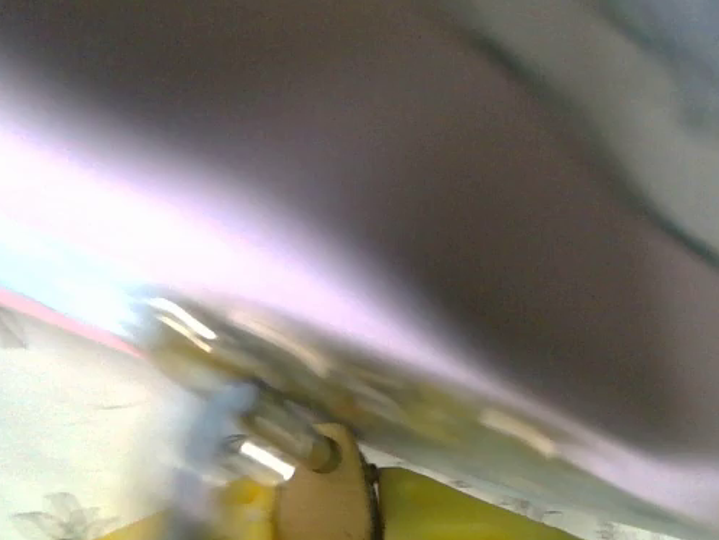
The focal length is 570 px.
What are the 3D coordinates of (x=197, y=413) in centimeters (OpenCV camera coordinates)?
(-2.6, 2.3, 8.7)

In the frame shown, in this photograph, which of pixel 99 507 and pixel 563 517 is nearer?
pixel 99 507

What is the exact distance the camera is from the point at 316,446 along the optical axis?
0.09 m

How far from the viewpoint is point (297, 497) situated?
0.263 ft

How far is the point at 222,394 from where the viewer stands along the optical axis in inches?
3.53

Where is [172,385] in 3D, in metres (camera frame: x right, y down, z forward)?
(-0.029, 0.018, 0.086)

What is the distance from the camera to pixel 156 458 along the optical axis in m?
0.08

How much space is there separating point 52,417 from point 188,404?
2.0cm

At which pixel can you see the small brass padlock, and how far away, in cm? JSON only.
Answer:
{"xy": [324, 521], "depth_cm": 7.9}

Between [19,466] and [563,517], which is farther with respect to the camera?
[563,517]

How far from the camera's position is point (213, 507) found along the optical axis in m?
0.07

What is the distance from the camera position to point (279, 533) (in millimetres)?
72

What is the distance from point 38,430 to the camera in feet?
0.25

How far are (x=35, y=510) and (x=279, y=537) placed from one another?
35mm

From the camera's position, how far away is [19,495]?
2.87 inches

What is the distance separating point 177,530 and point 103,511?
0.02m
